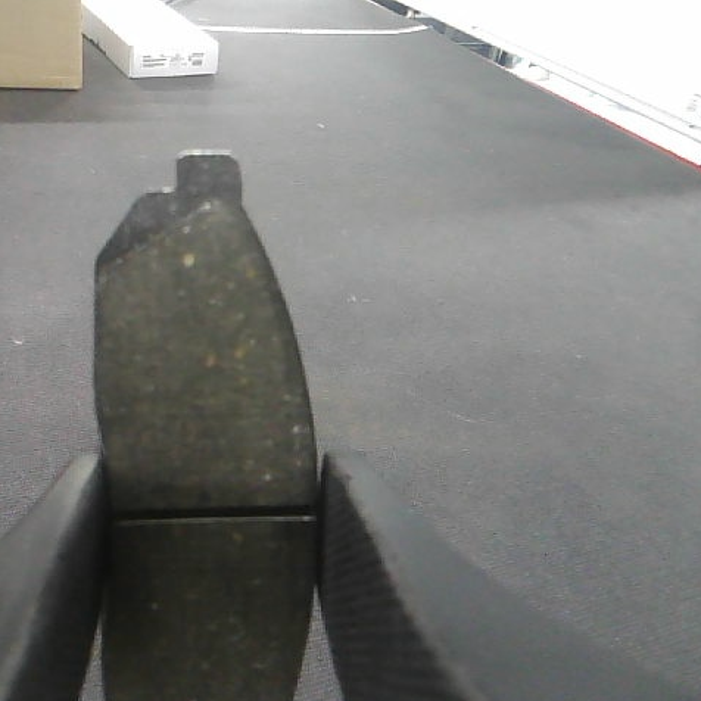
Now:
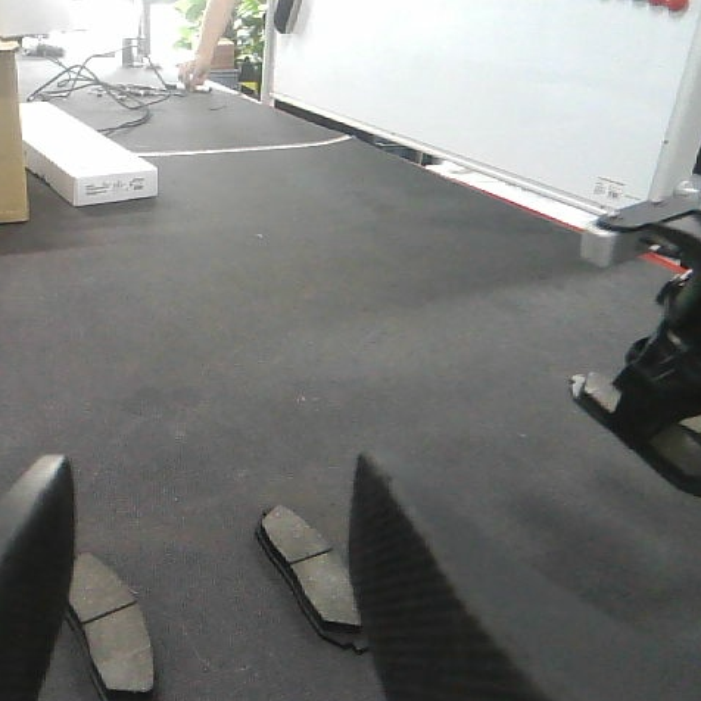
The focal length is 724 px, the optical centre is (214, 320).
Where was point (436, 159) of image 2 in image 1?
[515, 59]
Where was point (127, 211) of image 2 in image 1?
[184, 87]
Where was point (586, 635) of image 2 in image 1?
on the gripper
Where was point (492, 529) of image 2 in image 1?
[536, 445]
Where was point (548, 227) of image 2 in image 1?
[629, 143]
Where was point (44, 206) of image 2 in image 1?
[99, 75]
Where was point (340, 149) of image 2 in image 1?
[414, 40]
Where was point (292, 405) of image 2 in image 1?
[341, 303]
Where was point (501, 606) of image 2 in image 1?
on the gripper
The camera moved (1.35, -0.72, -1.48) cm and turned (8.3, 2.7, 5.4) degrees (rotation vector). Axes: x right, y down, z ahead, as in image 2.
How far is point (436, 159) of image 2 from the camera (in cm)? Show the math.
In image 1: (515, 59)
Lens distortion: small
Corrected for the turn = (515, 59) rotated by (-8.3, -2.7, -5.4) degrees = (445, 152)
Parallax in x = 445 - 436 = 9 px, too small to triangulate
Depth by eye ≈ 147.0 cm
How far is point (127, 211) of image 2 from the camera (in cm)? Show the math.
In image 1: (184, 87)
Lens distortion: small
Corrected for the turn = (184, 87) rotated by (-8.3, -2.7, -5.4) degrees = (135, 203)
Parallax in x = 135 - 127 = 8 px, too small to triangulate
Depth by eye ≈ 109.1 cm
